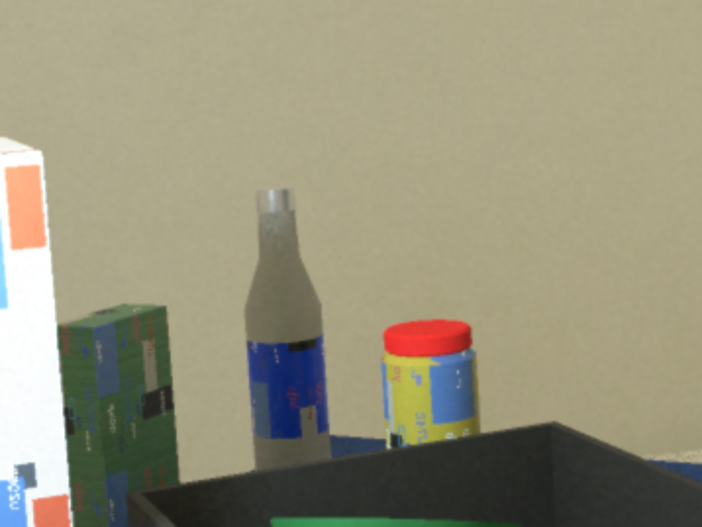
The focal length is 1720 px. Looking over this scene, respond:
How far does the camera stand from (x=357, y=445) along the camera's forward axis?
1458 millimetres

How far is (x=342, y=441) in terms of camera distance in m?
1.475

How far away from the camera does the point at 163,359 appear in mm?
1224

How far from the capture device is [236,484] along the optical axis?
43.28 inches

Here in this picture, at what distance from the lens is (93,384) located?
1.163 meters
